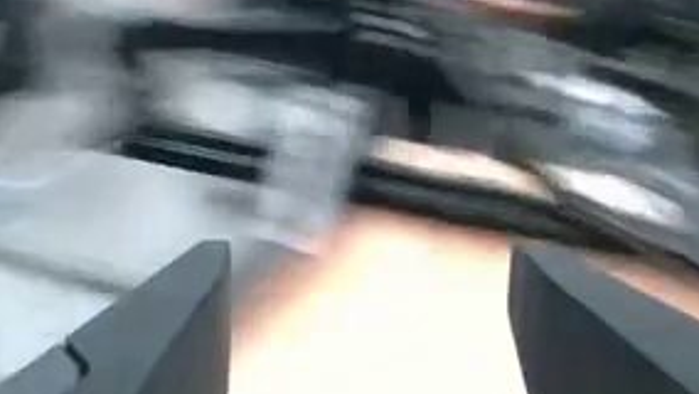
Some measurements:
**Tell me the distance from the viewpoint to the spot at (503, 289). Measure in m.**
Approx. 0.655 m.

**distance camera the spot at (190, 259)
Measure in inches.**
Approx. 3.7 in.

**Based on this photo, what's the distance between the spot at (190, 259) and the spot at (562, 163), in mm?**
Approx. 646 mm.

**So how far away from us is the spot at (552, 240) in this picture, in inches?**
Approx. 28.6 in.

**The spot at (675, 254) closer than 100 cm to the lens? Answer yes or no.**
Yes.

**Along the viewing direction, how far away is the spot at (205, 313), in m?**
Approx. 0.083 m.

